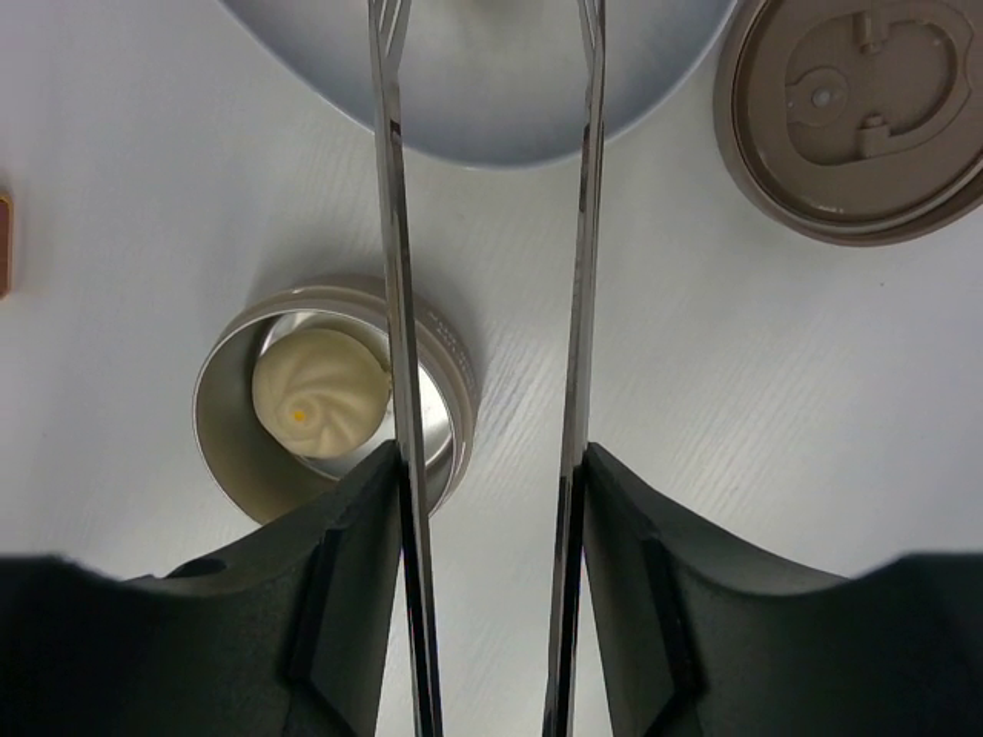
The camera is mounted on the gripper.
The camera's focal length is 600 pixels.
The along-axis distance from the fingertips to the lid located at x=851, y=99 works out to 14.5 cm.
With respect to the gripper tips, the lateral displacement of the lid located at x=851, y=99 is 13.7 cm to the right.
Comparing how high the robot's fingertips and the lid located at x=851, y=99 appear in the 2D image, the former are lower.
